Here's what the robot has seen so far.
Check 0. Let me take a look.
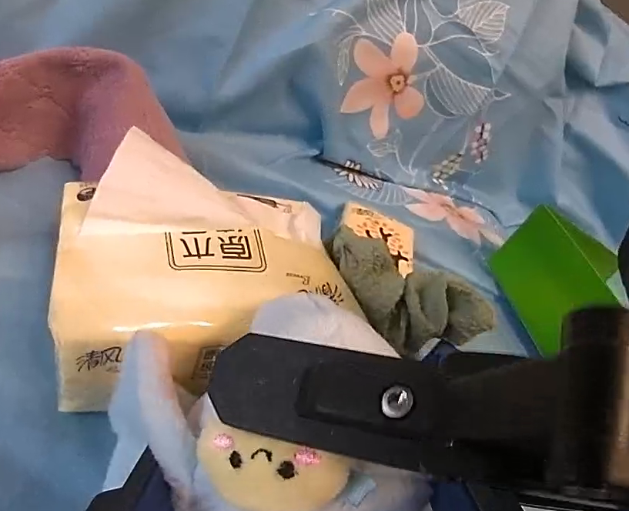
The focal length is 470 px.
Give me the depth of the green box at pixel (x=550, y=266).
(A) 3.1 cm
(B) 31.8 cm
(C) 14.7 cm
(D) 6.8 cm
(B) 31.8 cm
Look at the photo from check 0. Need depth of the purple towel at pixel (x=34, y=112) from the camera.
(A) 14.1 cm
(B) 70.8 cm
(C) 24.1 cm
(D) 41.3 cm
(C) 24.1 cm
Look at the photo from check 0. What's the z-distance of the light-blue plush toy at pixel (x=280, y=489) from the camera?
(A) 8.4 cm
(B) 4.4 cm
(A) 8.4 cm
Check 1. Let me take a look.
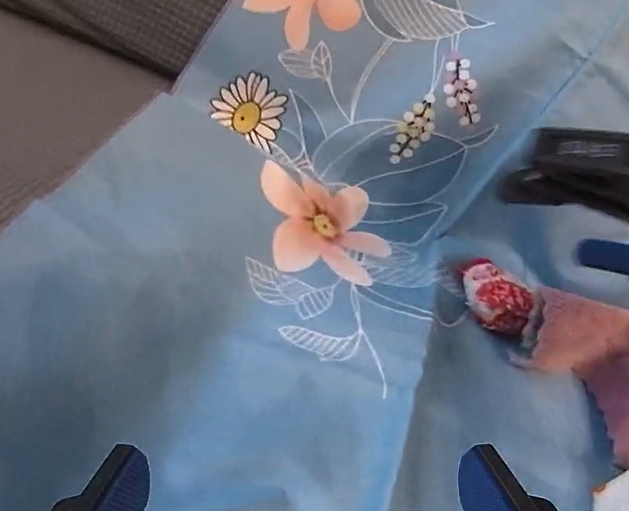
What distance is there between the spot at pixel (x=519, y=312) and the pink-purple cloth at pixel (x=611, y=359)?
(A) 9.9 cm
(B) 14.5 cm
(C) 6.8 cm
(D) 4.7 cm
(A) 9.9 cm
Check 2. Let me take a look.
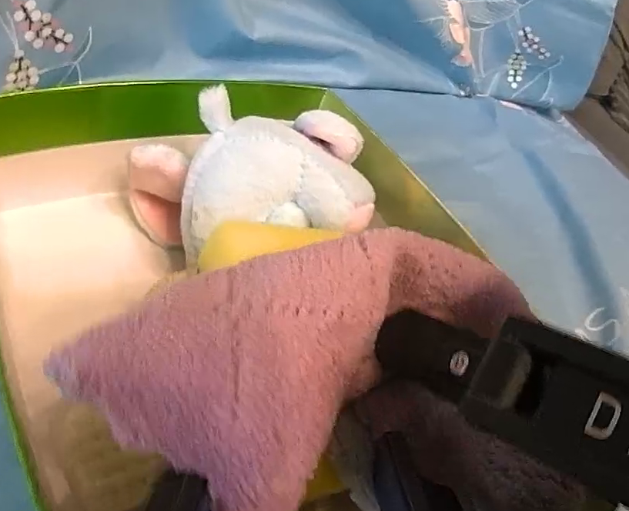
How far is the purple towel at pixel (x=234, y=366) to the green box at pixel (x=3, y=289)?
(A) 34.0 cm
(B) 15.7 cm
(B) 15.7 cm
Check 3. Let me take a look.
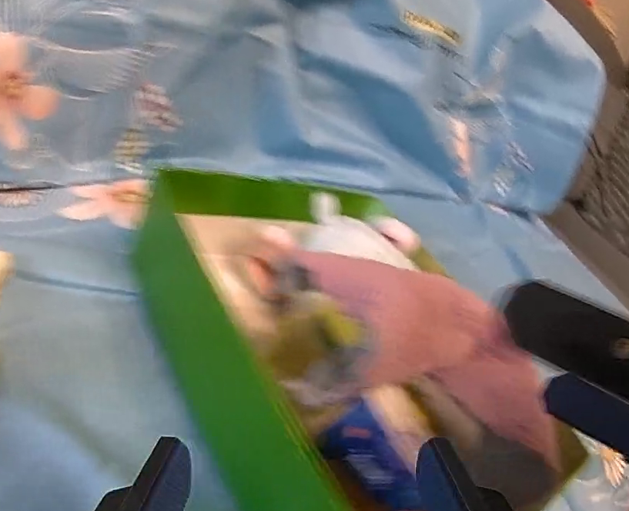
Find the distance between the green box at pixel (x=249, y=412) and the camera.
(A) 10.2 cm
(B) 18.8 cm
(B) 18.8 cm
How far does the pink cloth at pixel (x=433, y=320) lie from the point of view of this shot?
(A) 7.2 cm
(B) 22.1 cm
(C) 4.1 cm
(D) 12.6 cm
(B) 22.1 cm
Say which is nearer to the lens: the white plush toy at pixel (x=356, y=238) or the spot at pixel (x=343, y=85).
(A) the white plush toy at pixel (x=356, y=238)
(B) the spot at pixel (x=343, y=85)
(A) the white plush toy at pixel (x=356, y=238)
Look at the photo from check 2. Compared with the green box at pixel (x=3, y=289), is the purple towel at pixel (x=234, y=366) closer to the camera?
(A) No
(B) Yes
(B) Yes
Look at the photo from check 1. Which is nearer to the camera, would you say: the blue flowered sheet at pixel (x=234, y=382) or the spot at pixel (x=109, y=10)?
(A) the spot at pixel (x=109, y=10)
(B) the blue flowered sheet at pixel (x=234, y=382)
(B) the blue flowered sheet at pixel (x=234, y=382)
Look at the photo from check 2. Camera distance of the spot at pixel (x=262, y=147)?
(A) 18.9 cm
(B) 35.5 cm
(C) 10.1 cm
(A) 18.9 cm
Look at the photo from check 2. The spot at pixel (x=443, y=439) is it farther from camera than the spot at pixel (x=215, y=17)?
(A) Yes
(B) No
(B) No
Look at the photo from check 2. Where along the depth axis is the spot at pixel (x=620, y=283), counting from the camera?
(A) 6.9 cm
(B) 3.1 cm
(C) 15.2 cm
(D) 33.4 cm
(D) 33.4 cm
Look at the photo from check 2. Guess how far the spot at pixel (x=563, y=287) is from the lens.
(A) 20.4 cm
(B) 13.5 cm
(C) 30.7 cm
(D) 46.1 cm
(C) 30.7 cm
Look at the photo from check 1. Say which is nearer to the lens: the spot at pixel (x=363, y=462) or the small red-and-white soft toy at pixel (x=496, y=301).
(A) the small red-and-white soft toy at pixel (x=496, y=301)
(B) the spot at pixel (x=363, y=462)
(B) the spot at pixel (x=363, y=462)
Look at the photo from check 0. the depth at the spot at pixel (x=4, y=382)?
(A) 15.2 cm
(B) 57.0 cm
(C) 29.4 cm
(A) 15.2 cm
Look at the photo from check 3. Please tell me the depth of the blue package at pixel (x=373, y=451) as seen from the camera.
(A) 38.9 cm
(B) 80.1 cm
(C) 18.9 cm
(C) 18.9 cm
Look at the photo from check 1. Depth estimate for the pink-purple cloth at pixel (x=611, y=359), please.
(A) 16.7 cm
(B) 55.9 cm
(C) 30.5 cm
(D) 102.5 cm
(C) 30.5 cm
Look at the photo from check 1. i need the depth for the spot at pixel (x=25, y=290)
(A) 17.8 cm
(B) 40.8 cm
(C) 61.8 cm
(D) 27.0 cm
(A) 17.8 cm
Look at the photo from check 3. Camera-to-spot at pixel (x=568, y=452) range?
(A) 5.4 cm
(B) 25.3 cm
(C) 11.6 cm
(B) 25.3 cm
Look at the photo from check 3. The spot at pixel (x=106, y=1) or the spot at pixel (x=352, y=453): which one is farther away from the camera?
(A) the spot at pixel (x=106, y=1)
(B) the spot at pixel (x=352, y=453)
(A) the spot at pixel (x=106, y=1)
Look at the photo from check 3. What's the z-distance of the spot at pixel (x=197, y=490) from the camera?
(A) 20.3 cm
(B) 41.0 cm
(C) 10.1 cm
(A) 20.3 cm
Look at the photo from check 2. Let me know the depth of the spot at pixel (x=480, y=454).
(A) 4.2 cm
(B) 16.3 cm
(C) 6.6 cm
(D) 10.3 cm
(D) 10.3 cm
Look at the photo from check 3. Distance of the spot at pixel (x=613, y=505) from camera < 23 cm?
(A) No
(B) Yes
(A) No
